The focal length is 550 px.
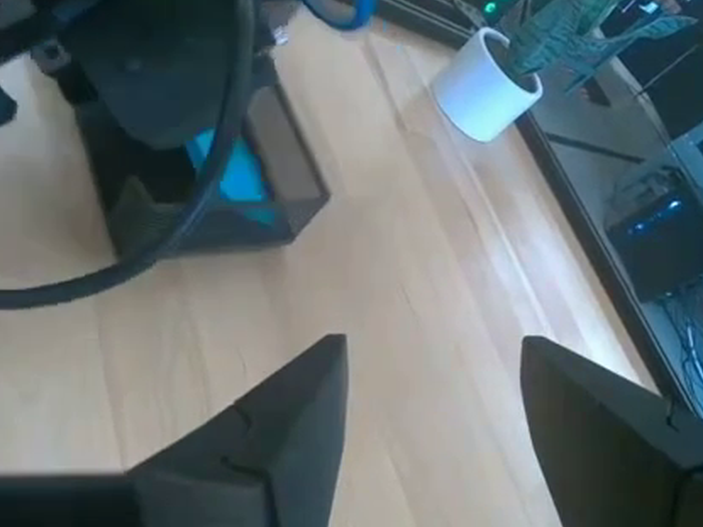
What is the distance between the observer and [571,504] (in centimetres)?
8.4

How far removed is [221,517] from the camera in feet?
0.154

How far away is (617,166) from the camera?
3.605m

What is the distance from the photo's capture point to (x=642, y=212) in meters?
3.124

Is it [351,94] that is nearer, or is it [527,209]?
[351,94]

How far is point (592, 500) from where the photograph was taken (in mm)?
77

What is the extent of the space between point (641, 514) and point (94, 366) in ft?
0.780

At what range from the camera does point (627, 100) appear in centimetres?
423.7

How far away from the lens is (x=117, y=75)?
0.210m

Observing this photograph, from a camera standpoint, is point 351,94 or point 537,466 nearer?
point 537,466

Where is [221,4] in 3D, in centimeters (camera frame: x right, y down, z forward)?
(-4.3, -8.7, 18.9)

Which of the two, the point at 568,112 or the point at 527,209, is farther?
the point at 568,112

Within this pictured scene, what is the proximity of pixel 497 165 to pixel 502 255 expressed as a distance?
0.427 feet

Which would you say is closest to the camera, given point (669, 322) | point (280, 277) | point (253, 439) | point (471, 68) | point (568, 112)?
point (253, 439)

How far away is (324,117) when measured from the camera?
17.52 inches

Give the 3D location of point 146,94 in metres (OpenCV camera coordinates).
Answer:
(-0.075, -0.062, 0.209)

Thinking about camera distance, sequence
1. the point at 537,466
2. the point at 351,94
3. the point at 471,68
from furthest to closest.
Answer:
the point at 471,68
the point at 351,94
the point at 537,466

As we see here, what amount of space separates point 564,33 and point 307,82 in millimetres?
246

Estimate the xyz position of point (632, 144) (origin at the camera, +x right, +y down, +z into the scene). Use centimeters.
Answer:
(214.7, -90.6, 403.4)

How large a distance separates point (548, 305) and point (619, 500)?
460mm

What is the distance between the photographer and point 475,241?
48.6 cm

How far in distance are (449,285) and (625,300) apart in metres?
0.277

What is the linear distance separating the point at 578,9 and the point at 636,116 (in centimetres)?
440.1
